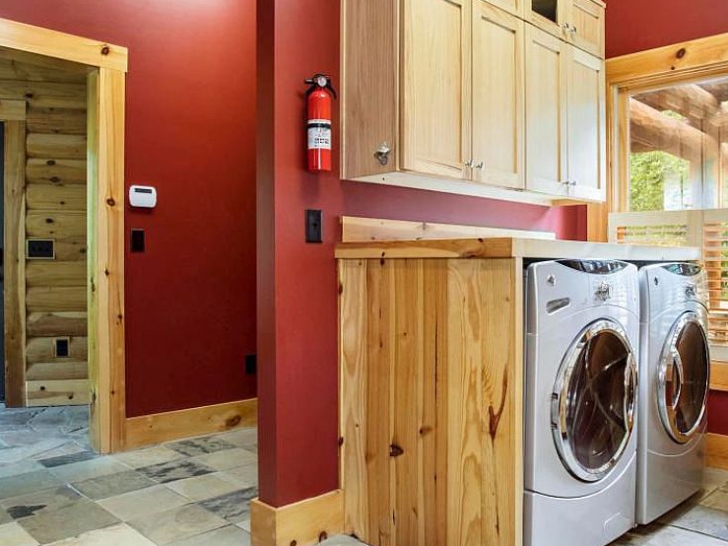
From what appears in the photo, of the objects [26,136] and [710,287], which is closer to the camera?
[710,287]

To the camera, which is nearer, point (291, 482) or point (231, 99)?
point (291, 482)

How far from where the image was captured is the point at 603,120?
3.17 m

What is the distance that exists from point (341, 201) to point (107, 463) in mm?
1811

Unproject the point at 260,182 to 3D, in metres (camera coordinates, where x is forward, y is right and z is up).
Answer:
(2.18, -0.34, 0.30)

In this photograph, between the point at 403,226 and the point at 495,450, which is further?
the point at 403,226

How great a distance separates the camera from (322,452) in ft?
7.30

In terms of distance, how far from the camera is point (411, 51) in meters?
2.12

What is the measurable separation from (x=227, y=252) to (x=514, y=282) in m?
2.33

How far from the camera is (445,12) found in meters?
2.25

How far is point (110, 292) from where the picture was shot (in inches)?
128

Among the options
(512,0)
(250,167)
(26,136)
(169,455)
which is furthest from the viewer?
(26,136)

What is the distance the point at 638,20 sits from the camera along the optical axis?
3.23 meters

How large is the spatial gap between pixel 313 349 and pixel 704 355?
1.63 meters

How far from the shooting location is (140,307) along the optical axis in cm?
339

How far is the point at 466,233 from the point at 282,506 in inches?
54.2

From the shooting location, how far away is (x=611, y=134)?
337 cm

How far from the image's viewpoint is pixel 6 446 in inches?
136

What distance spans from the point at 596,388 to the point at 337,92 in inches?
52.8

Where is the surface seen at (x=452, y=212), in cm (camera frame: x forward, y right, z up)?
(275, 39, 26)

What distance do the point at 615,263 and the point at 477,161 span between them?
652mm

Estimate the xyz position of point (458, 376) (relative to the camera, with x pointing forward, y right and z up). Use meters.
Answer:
(1.89, 0.28, -0.31)

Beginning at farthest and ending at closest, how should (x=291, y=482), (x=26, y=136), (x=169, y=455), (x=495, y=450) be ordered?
(x=26, y=136) → (x=169, y=455) → (x=291, y=482) → (x=495, y=450)
